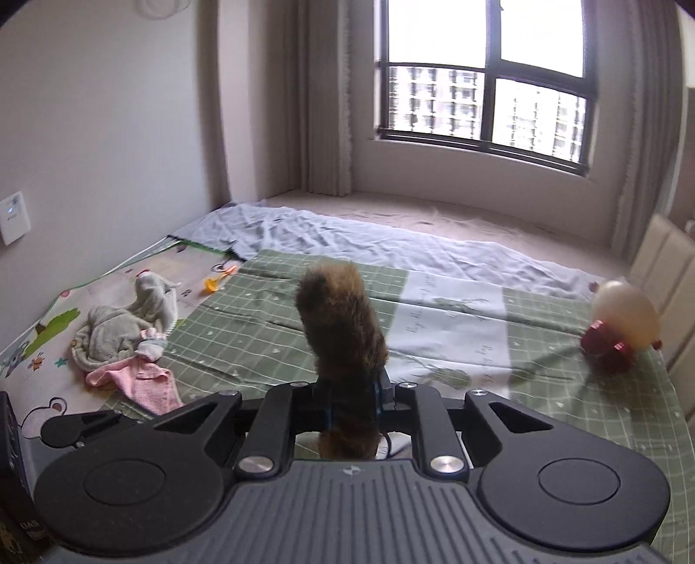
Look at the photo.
**Question:** Camera-to-spot at 145,343 range?
**Answer:** 66.0 cm

**Question:** Work out which of the spot at 125,285 and the spot at 498,483 is closer to the camera.
**Answer:** The spot at 498,483

**Question:** Which is nearest the camera out of the spot at 401,41 and the spot at 279,229?
**Answer:** The spot at 279,229

**Question:** depth from camera for the spot at 399,288
**Answer:** 92.1 cm

**Question:** What is the distance between the camera and the spot at 405,231?
**Answer:** 128.3 cm

